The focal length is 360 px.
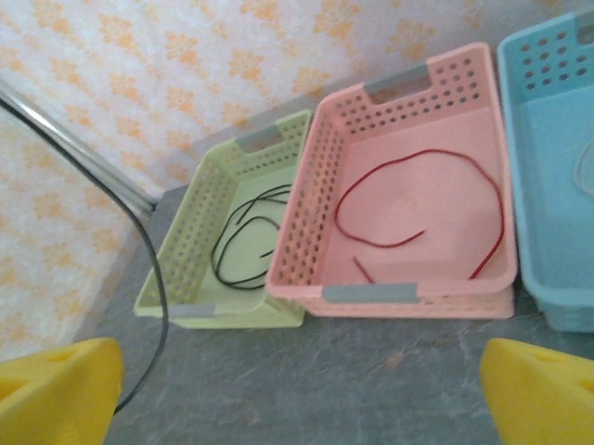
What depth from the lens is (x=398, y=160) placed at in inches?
18.13

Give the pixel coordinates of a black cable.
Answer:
[234,235]

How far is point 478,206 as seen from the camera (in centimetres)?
36.5

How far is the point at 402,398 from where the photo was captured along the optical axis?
12.01 inches

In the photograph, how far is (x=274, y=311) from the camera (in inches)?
14.29

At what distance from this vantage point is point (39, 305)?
0.634m

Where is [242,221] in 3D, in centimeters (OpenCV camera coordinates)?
(-9.1, 0.2, 57.0)

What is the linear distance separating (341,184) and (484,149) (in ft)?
0.582

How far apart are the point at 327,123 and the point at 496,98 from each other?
0.713ft

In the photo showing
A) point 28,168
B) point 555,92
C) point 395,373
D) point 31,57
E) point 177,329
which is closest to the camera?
point 395,373

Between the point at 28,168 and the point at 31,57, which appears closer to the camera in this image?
the point at 31,57

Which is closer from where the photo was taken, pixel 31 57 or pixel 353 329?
pixel 353 329

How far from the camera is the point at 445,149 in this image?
1.414 ft

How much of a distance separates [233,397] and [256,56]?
0.432m

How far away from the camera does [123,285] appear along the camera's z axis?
2.182 ft

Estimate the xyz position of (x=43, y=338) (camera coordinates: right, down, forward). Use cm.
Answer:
(-45.2, 20.9, 63.0)

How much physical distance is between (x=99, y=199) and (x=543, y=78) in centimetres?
78.4

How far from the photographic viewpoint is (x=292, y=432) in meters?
0.338
